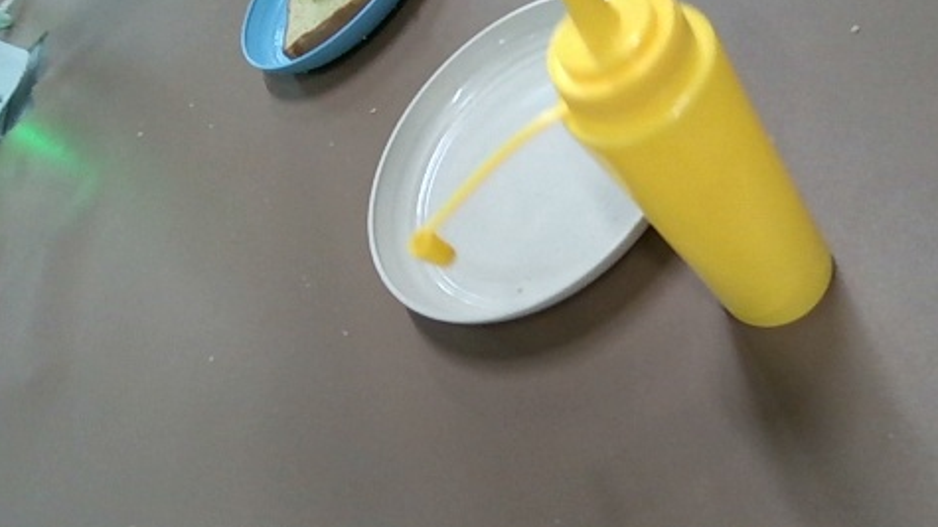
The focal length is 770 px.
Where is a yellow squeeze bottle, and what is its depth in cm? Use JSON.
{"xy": [648, 85], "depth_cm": 19.0}
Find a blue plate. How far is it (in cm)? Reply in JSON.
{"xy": [267, 14], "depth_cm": 64.7}
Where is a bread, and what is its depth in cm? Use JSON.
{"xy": [318, 10], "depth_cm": 59.1}
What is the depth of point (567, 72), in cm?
19.9
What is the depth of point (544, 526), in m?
0.318
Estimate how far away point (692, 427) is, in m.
0.302
